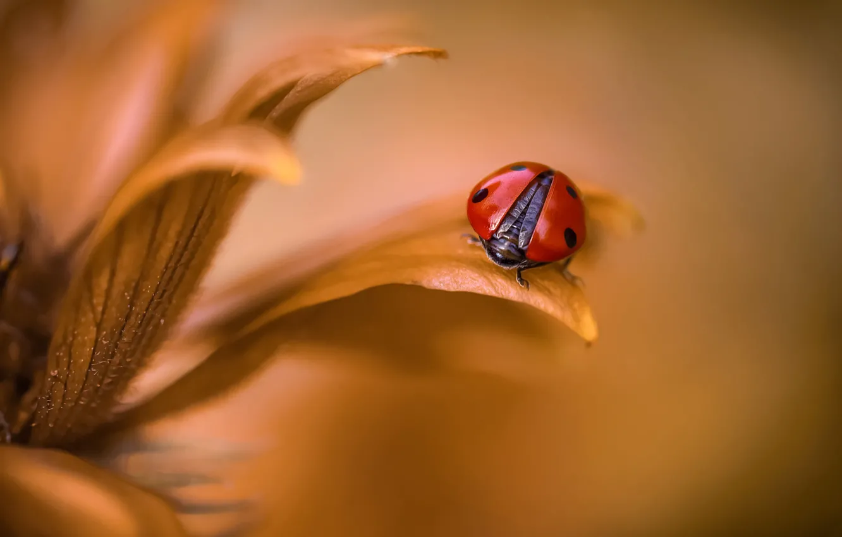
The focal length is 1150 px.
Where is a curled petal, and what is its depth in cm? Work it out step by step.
Position in the image: (334, 251)
Endpoints: (124, 398), (633, 213)
Size in pixels = sqrt((633 - 124)^2 + (398 - 213)^2) = 542 px
Physical size: about 2.5 cm
Distance = focal length * physical size / size in pixels = 1150 * 2.5 / 542 = 5.3 cm
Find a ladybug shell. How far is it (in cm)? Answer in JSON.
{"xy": [552, 217], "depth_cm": 5.3}
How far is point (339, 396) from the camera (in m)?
0.053
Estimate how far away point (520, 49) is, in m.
0.062
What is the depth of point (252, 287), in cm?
5.4
